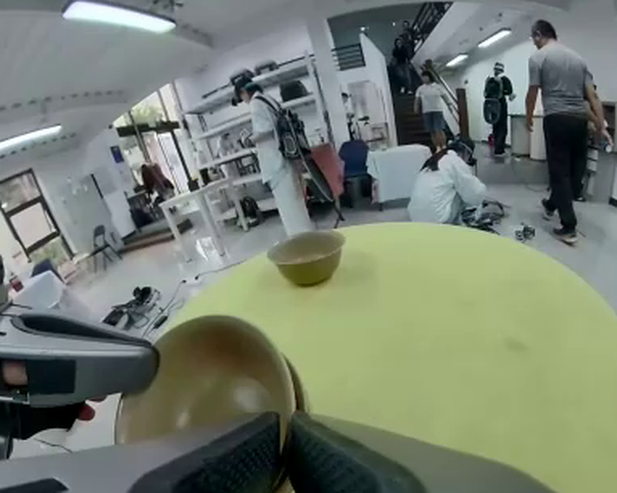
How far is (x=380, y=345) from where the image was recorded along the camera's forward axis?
0.234m

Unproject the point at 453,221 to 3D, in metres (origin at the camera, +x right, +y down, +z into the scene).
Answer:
(1.239, -0.248, 1.996)

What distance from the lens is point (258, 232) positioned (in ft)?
10.569

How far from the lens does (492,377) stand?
0.562 ft

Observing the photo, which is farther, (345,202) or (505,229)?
(345,202)

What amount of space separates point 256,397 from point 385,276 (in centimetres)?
26.3

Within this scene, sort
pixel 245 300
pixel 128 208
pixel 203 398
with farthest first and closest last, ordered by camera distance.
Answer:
pixel 128 208 → pixel 245 300 → pixel 203 398

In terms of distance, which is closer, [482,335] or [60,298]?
[482,335]

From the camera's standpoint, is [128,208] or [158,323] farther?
[128,208]

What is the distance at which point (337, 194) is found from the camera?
9.573 feet

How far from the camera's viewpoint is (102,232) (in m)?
4.180

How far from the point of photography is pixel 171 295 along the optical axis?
7.184ft

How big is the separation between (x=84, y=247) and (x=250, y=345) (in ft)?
20.220

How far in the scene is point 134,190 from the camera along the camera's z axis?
542.5cm

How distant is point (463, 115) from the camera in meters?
4.561

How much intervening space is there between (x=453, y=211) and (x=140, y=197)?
657.7cm

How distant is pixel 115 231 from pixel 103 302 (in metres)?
3.187

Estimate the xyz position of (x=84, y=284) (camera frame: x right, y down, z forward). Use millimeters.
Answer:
(-4104, 511, 3423)

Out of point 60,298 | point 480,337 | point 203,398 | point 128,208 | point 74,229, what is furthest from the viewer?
point 128,208

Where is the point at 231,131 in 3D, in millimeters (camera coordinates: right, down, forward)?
(-1135, -1795, 3575)

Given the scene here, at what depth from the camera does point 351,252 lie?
43.0 cm

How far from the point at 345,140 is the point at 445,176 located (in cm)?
209.2

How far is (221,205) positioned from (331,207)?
2.003 metres
